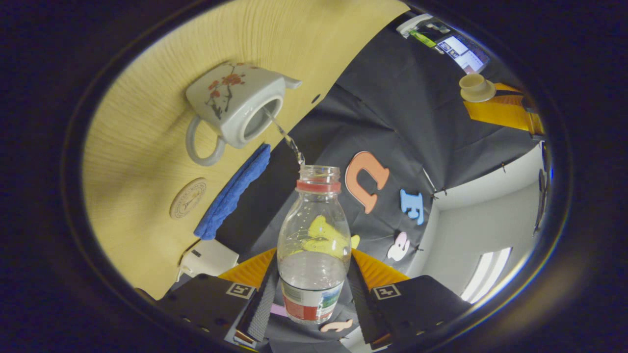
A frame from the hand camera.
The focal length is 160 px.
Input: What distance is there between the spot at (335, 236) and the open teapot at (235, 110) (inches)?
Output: It comes to 4.3in.
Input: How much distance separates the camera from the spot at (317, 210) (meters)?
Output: Its depth is about 0.107m.
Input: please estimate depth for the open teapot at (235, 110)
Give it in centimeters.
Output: The camera is 7.0cm from the open teapot at (235, 110).
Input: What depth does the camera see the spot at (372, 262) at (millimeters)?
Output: It's roughly 102mm from the lens.
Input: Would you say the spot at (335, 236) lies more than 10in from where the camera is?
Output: No.
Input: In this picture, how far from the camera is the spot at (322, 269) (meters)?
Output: 0.094m.
